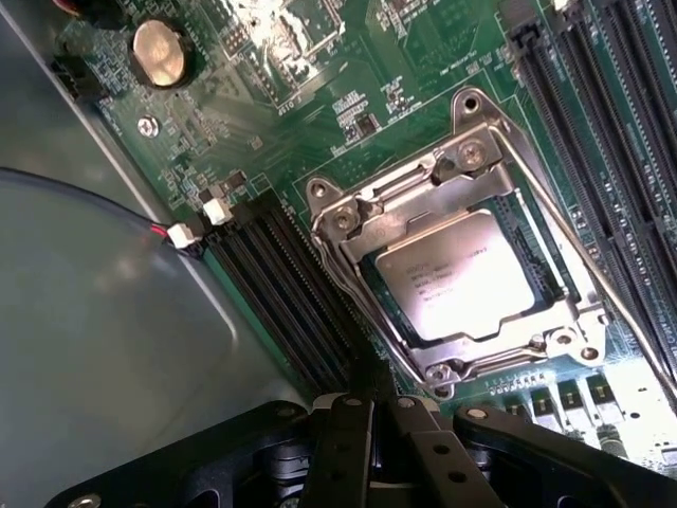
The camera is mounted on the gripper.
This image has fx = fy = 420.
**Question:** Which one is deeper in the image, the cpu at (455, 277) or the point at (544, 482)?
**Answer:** The cpu at (455, 277), by depth.

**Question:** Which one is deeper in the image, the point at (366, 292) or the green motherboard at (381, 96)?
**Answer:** The point at (366, 292), by depth.

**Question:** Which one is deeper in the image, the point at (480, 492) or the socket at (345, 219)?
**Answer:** The socket at (345, 219), by depth.

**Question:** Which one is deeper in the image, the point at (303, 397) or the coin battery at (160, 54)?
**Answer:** The point at (303, 397), by depth.

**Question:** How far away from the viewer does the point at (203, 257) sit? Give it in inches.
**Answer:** That's 6.9 in.

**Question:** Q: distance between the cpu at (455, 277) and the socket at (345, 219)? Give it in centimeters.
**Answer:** I get 4.2 cm.

